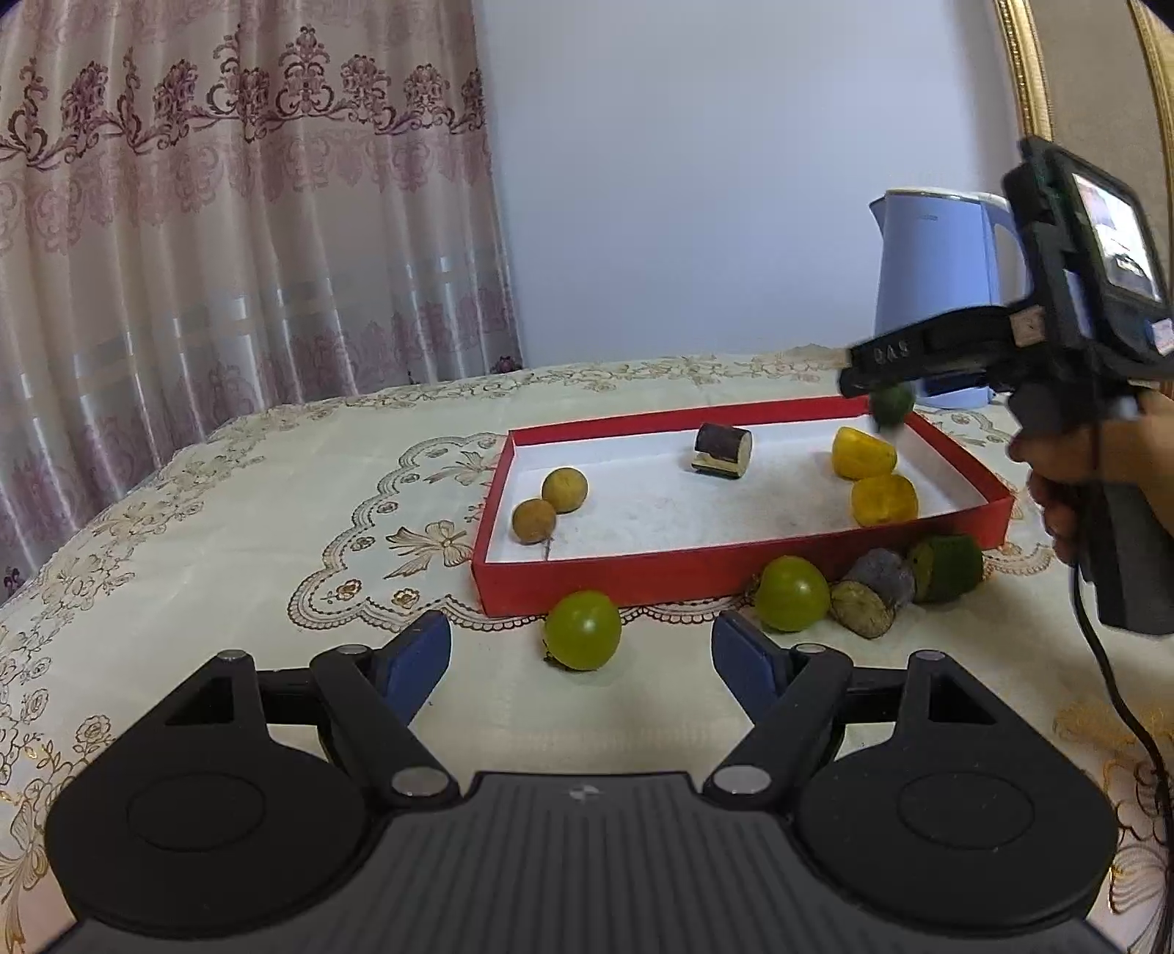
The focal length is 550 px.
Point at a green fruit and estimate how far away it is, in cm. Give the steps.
Position in the image: (582, 629)
Opposite edges: (582, 591), (582, 671)
Size in the image = 671 - 591 = 80 px
True size ≈ 3.6 cm
Depth = focal length × true size / size in the image = 550 × 3.6 / 80 = 24.8 cm
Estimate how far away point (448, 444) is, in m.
0.516
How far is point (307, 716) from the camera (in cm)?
8.6
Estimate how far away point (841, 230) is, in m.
1.063
